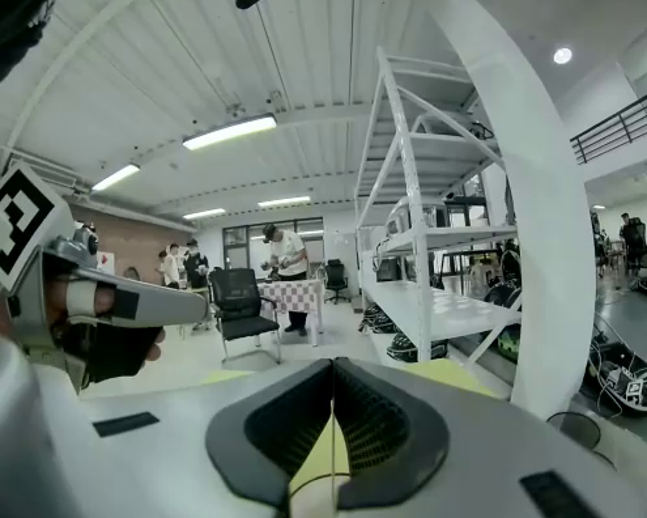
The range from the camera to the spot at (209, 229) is 4.98 metres.
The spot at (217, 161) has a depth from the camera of 3.04 metres.
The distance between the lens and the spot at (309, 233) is 4.88 metres.
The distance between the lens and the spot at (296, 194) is 4.36 metres.
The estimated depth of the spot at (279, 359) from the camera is 1.86 metres.
